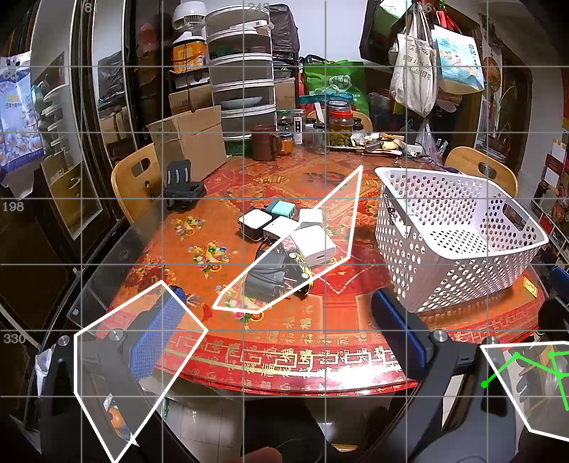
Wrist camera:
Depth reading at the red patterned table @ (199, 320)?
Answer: 25.4 cm.
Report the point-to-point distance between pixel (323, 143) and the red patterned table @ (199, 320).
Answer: 67.9 cm.
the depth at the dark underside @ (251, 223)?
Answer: 36.8 cm.
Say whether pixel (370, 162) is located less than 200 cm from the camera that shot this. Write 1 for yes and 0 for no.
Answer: 1
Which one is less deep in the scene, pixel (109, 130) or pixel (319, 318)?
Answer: Pixel (319, 318).
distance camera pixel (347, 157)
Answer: 71.5 cm.
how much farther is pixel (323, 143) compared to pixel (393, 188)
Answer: 47.1 cm.
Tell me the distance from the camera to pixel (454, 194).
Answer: 31.6 cm.
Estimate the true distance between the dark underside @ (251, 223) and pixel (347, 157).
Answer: 51.0 cm.
